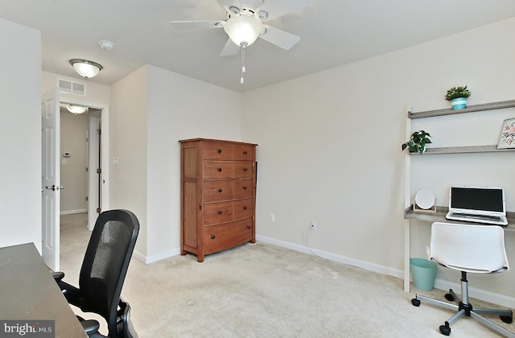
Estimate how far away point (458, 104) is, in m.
2.35
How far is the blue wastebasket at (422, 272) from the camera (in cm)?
246.7
